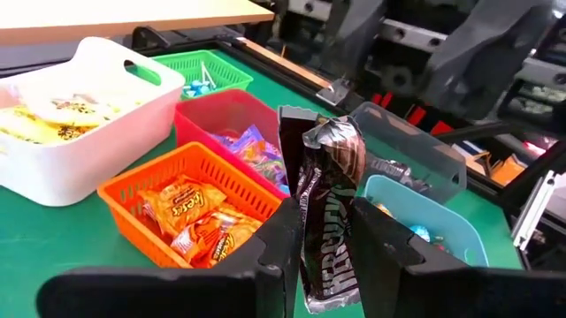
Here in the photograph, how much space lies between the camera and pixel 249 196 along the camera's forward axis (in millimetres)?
294

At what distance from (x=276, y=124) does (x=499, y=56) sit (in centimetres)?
29.3

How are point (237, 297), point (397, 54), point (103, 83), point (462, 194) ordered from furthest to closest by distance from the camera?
point (462, 194), point (103, 83), point (397, 54), point (237, 297)

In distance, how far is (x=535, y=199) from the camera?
49.6cm

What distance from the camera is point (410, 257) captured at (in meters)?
0.062

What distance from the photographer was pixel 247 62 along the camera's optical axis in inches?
26.17

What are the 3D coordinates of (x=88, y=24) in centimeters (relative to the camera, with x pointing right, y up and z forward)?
(-35.2, 24.6, 50.7)

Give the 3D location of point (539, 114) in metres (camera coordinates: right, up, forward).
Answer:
(0.140, 0.026, 0.156)

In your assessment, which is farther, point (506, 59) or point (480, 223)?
point (480, 223)

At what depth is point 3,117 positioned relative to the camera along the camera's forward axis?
25.0 cm

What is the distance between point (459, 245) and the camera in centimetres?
36.8

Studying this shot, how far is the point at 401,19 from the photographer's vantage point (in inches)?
6.48

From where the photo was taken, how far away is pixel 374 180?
1.235 feet

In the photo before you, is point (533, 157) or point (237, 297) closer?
point (237, 297)

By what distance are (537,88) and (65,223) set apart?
357 millimetres

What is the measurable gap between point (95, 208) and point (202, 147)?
0.379ft

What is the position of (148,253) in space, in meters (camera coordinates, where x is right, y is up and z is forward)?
(-0.118, -0.078, 0.244)

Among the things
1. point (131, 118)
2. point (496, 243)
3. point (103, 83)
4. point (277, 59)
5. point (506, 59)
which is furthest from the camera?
point (277, 59)

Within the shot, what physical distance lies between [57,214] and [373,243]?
29.4 cm

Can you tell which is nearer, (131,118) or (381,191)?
(131,118)

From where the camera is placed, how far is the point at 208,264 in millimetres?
243

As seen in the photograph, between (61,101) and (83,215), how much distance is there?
119 mm

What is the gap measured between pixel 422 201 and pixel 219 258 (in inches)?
10.90
